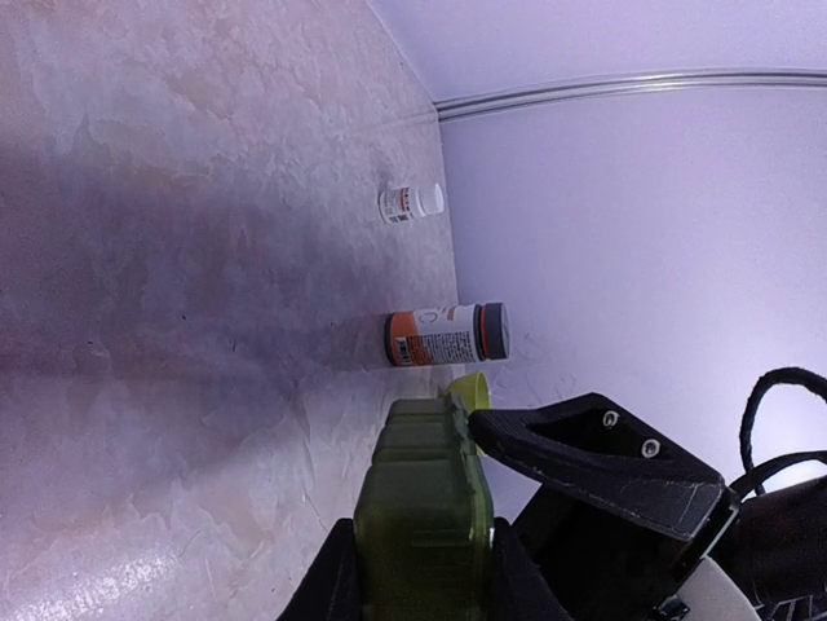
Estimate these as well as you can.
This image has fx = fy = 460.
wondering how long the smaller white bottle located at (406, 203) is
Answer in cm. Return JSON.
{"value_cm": 6.5}
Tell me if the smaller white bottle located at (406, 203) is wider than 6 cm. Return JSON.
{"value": false}
